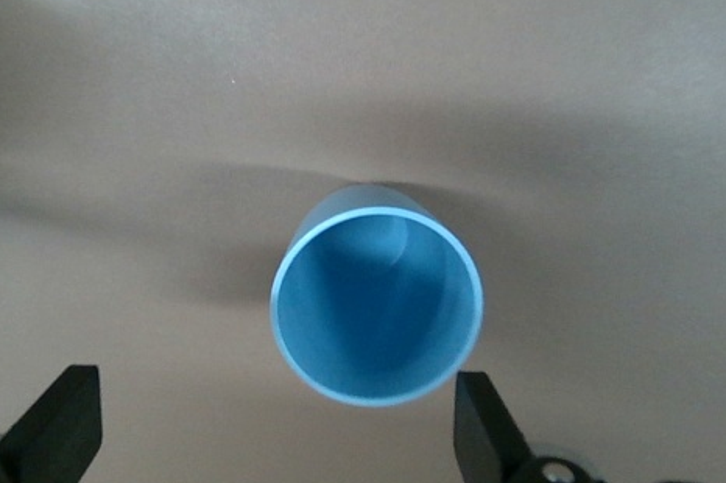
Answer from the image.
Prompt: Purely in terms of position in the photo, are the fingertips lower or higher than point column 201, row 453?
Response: The fingertips are higher in the photo.

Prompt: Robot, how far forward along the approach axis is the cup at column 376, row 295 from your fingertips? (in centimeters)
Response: About 15.9cm along the axis.

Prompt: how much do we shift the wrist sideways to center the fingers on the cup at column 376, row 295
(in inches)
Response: Around 1.7in right.

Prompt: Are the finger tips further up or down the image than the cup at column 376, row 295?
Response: The finger tips are further down in the image.

